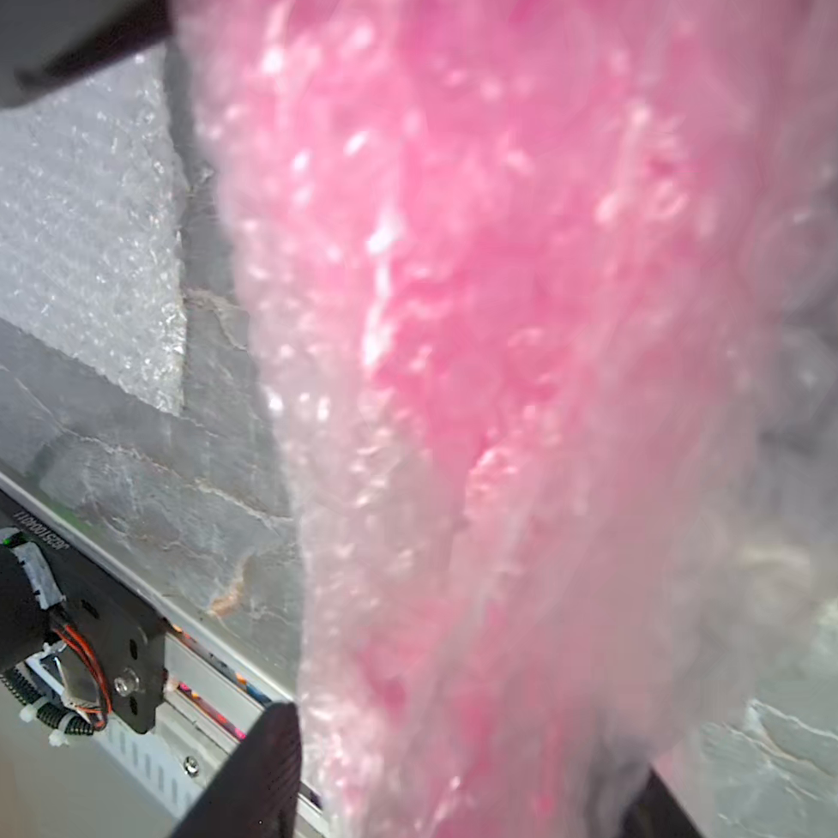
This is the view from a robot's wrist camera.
**How far is it from the fingertips to the bubble wrap at (33, 199), in cm? Just the number.**
25.1

